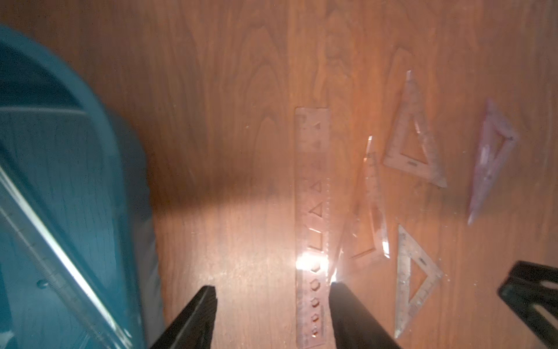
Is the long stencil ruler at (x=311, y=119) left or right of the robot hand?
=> Right!
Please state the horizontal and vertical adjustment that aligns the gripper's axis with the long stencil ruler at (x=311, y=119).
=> Go 31 millimetres to the right and 53 millimetres up.
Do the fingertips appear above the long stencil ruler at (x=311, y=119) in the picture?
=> No.
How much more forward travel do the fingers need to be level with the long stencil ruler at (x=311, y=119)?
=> 111 millimetres in the pointing direction.
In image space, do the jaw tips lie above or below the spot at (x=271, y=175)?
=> The jaw tips appear below the spot at (x=271, y=175) in the picture.
